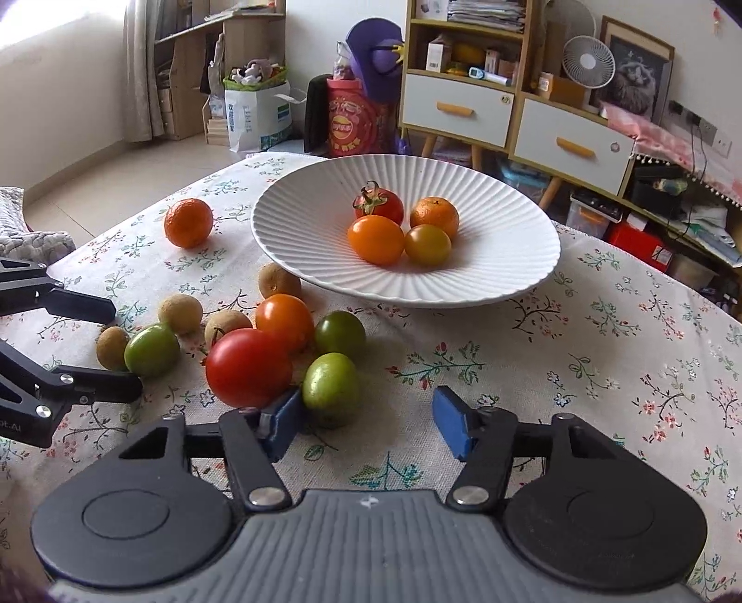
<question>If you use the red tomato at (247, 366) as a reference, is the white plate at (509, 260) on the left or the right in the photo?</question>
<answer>right</answer>
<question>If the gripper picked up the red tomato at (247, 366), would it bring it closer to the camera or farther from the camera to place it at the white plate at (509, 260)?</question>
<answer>farther</answer>
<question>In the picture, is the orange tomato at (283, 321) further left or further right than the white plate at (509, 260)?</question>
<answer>left</answer>
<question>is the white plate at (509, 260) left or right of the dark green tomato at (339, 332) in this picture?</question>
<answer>right</answer>
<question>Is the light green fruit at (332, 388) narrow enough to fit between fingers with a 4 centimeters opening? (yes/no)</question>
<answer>yes</answer>
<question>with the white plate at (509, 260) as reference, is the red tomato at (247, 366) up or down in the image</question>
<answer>down</answer>
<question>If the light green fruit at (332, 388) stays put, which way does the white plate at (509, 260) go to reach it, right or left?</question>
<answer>left</answer>
